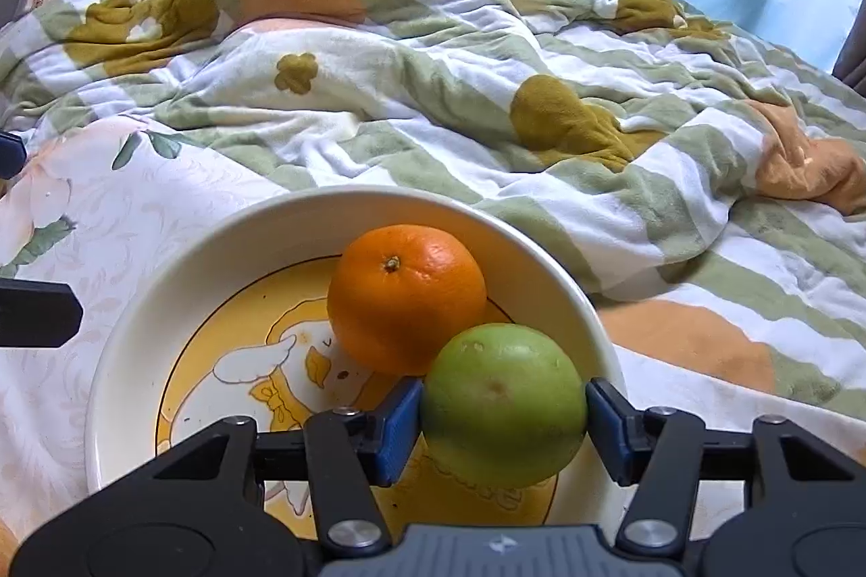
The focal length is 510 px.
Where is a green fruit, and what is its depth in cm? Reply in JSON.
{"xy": [502, 394], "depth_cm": 11.6}
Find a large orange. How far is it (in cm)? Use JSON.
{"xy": [405, 290], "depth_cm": 16.3}
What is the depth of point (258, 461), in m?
0.083
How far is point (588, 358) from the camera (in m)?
0.172
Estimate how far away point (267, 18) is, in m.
0.682
